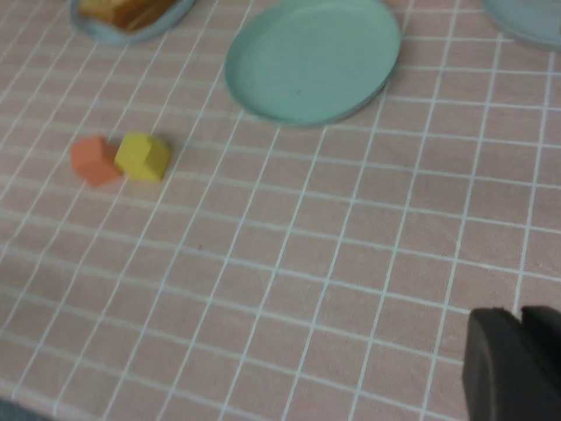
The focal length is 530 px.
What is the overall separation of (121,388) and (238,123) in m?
0.277

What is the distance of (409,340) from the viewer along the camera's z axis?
39.5 cm

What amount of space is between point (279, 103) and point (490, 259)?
0.264 meters

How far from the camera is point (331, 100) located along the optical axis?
532mm

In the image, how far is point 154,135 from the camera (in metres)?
0.583

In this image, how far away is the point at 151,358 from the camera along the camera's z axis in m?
0.450

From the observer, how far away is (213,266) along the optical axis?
1.564 ft

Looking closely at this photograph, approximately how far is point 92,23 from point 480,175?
53.1cm

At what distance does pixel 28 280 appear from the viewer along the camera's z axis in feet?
1.740

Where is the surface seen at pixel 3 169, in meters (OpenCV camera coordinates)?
(-0.318, -0.047, 0.627)

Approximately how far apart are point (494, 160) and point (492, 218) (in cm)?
5.6

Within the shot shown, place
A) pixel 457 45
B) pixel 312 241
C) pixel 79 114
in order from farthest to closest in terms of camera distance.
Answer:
pixel 79 114
pixel 457 45
pixel 312 241

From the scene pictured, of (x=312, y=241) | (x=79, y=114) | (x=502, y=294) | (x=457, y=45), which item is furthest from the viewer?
(x=79, y=114)

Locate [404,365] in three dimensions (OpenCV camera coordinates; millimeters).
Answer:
(92, 115, 387)

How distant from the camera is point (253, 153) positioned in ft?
1.736

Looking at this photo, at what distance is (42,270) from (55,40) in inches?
13.93

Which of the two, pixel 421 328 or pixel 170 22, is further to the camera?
pixel 170 22

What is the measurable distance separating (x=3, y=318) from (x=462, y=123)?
467 millimetres

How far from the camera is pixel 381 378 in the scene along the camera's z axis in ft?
1.273

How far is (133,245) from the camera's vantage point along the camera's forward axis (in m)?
0.515

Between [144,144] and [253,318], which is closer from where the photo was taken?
[253,318]

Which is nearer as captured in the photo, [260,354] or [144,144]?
[260,354]

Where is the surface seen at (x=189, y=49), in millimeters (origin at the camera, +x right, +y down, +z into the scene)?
(-107, -190, 636)
